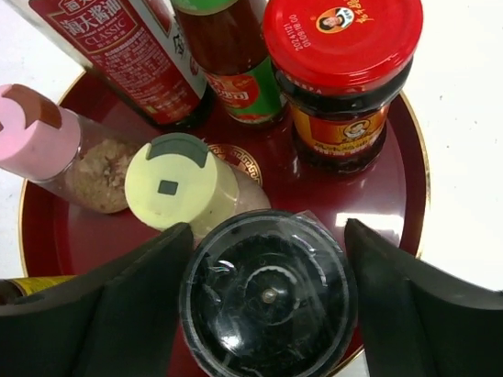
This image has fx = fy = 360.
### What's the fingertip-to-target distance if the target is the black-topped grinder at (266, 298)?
It's 42 millimeters.

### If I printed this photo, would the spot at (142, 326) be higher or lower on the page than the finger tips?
In the photo, the spot at (142, 326) appears lower than the finger tips.

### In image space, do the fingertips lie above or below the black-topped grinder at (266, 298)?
The fingertips appear above the black-topped grinder at (266, 298) in the picture.

